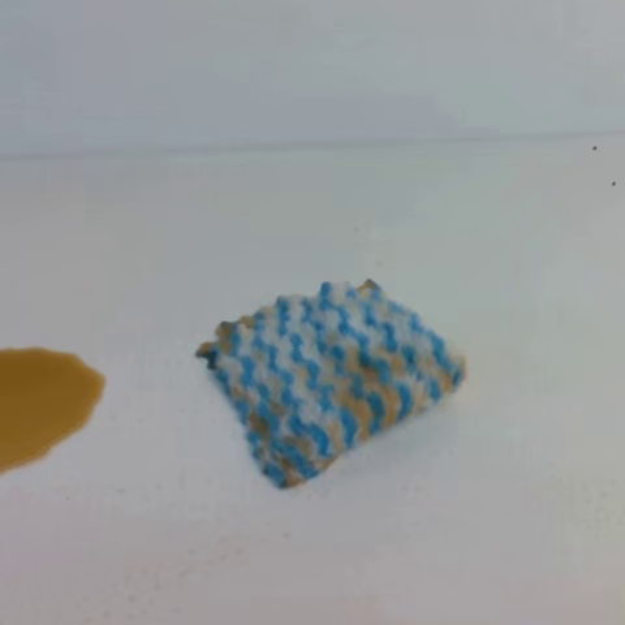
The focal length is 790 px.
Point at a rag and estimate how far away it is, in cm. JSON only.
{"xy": [332, 378], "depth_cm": 34.9}
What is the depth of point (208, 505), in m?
0.306
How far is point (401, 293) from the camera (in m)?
0.419
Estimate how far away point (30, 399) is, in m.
0.347
